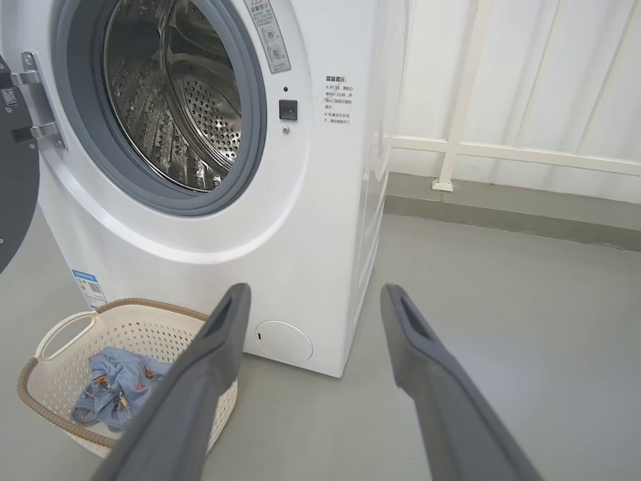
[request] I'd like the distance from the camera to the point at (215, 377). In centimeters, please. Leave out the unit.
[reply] 7.1
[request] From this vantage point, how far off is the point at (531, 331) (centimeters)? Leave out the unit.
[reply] 72.6
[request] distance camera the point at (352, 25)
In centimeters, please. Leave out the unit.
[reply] 30.0
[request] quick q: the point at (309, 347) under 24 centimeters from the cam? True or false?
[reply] false
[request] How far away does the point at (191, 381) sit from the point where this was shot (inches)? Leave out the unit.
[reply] 2.5
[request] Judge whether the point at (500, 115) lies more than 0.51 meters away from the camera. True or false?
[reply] true
